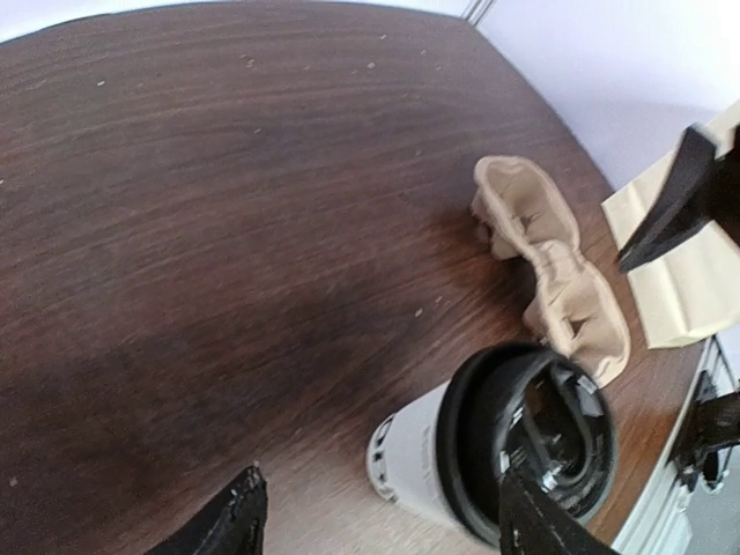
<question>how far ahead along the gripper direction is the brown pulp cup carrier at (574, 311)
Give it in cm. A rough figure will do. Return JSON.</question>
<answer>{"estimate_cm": 23}</answer>
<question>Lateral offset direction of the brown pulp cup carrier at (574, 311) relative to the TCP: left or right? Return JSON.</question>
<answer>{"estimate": "right"}</answer>
